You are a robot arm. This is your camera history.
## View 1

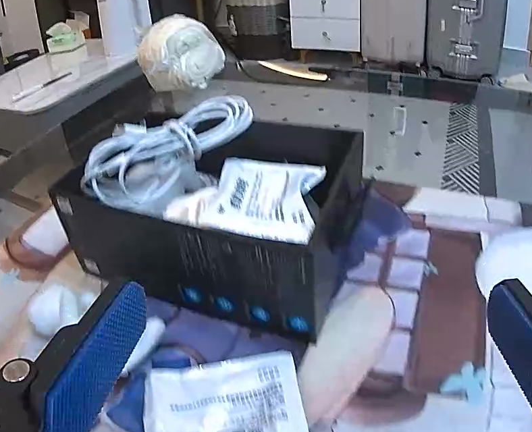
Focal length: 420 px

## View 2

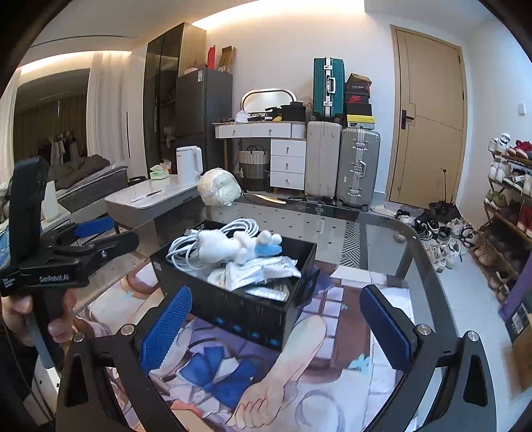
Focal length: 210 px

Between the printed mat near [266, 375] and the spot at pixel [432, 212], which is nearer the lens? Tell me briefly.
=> the printed mat near [266, 375]
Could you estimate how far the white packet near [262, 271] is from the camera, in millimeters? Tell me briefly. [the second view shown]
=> About 211 mm from the camera.
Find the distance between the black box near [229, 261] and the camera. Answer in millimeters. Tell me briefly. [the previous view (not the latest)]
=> Close to 204 mm.
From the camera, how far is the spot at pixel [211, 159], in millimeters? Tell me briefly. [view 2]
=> I'd say 2166 mm.
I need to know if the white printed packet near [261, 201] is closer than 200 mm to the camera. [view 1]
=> No
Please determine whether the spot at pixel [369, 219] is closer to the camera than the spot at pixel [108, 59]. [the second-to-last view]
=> Yes
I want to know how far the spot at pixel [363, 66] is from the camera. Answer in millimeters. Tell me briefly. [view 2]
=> The spot at pixel [363, 66] sits about 1495 mm away.
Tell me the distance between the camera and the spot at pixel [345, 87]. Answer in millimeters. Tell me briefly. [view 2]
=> It's about 1467 mm away.
